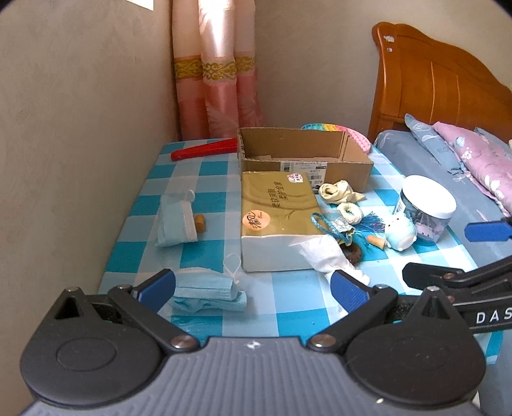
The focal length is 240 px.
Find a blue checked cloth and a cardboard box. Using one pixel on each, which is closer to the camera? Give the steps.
Blue checked cloth: pixel (287, 304), depth ≈ 24.0 cm
Cardboard box: pixel (280, 204), depth ≈ 27.3 cm
Compare the depths: 24.0 < 27.3
Answer: blue checked cloth
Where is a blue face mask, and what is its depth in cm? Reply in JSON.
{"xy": [176, 227], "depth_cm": 29.1}
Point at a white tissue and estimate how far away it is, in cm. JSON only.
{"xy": [320, 252], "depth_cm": 23.0}
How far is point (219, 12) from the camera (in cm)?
40.8
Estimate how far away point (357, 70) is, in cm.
101.3
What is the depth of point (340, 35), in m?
0.895
